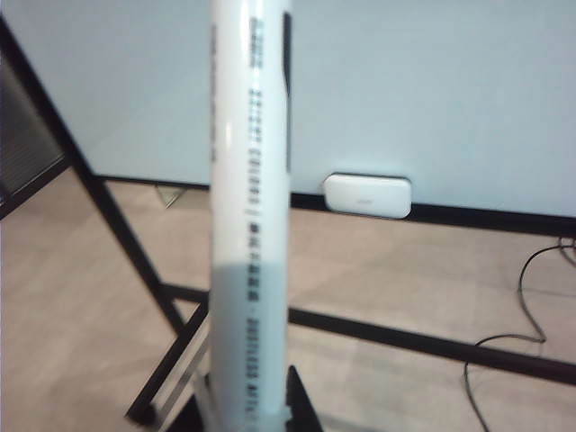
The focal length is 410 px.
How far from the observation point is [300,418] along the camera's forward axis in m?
0.082

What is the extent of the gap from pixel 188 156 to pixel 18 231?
6.049 feet

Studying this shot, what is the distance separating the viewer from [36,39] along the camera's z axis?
704 millimetres

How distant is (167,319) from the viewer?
1.203m

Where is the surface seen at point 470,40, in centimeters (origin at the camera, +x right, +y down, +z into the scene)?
(19.2, -18.9, 44.6)

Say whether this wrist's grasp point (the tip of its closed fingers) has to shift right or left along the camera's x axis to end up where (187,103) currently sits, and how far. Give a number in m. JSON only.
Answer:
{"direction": "left", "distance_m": 0.162}

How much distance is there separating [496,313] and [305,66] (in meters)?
0.996

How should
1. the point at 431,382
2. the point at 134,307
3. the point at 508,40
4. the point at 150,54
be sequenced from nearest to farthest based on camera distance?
the point at 508,40 → the point at 150,54 → the point at 431,382 → the point at 134,307

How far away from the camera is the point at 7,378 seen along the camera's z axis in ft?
4.525

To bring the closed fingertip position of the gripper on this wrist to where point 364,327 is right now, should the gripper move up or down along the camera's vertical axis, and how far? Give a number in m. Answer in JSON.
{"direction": "down", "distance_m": 0.208}

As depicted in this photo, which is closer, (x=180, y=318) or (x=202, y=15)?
(x=202, y=15)

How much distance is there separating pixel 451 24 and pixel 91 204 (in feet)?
6.994

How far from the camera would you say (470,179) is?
55.6cm

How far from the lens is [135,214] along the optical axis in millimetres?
2025

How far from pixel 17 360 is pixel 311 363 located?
3.447 ft

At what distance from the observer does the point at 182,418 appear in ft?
0.263

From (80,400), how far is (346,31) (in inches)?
51.38

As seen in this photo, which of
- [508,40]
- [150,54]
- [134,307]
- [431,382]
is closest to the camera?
[508,40]

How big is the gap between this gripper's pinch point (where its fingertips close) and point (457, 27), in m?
0.461

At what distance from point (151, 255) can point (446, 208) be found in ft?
4.711

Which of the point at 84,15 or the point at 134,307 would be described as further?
the point at 134,307

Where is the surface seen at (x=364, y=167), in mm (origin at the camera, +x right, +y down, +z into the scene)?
(106, -70, 610)

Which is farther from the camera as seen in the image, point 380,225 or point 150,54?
point 380,225

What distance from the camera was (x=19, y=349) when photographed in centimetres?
147.2

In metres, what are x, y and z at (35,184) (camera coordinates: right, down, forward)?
(-1.556, -0.185, 2.484)

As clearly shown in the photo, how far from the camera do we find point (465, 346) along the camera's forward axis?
0.797m

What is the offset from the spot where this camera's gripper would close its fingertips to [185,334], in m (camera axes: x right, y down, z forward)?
(-0.321, 0.331, 1.168)
